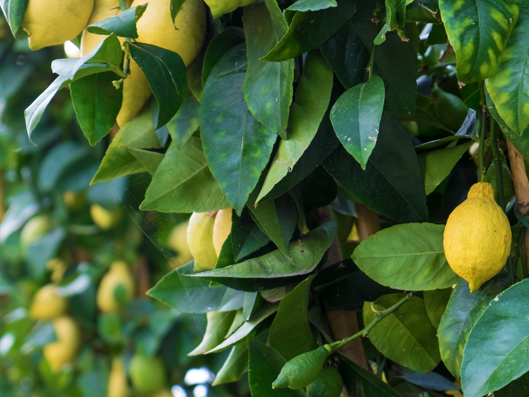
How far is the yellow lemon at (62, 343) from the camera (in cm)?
419.3
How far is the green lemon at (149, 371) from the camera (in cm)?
391.1
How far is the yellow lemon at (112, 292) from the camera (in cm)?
404.1
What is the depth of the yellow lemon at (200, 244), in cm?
192.6
